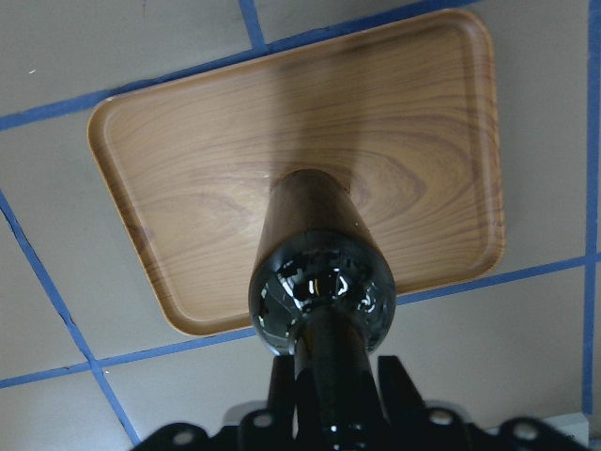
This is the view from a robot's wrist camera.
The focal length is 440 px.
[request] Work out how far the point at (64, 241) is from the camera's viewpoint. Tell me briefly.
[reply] About 37.7 cm from the camera.
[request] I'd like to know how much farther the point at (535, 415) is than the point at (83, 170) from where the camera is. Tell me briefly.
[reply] by 11.9 cm
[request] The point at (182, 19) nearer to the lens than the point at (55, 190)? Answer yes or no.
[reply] yes
